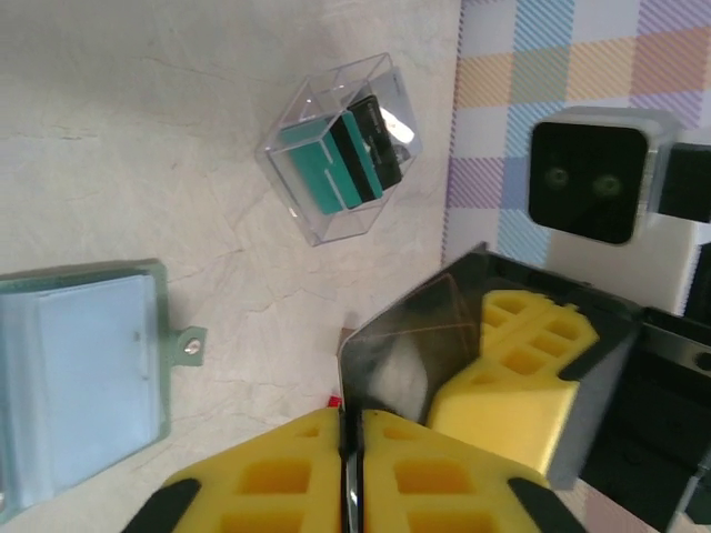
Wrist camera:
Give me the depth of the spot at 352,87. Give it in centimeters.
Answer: 32.1 cm or so.
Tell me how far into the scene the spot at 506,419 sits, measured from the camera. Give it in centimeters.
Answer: Maybe 11.4 cm.
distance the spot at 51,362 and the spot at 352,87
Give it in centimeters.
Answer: approx 25.7 cm
